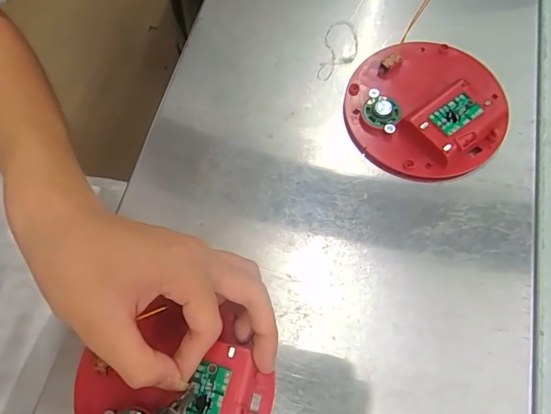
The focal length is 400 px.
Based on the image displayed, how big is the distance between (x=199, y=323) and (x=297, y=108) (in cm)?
19.5

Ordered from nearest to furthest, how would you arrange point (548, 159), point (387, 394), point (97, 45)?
point (387, 394)
point (548, 159)
point (97, 45)

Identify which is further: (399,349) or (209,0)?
(209,0)

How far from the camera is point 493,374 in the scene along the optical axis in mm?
249

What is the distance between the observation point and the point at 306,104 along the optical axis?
332 millimetres

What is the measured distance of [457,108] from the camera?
0.965ft

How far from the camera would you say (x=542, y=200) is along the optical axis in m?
0.287

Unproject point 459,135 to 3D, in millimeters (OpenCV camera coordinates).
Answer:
(133, -52, 287)

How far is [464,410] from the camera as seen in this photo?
244 mm

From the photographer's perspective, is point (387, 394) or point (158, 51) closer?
point (387, 394)

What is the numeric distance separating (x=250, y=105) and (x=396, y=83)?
4.87 inches

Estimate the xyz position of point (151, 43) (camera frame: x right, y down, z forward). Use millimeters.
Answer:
(-408, -537, 1306)

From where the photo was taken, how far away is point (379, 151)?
309 mm

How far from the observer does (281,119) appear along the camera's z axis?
33.0 cm

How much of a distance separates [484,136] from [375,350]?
0.570 ft

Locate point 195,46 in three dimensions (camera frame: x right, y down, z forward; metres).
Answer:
(-0.072, -0.144, 0.358)

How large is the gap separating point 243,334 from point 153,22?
50.04 inches

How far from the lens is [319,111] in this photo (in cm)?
33.0

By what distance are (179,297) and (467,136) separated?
0.226m

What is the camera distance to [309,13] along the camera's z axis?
0.360 meters

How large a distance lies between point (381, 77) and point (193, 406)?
280 mm

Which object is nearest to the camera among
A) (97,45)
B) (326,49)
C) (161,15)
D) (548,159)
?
(548,159)

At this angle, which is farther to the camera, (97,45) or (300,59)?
(97,45)
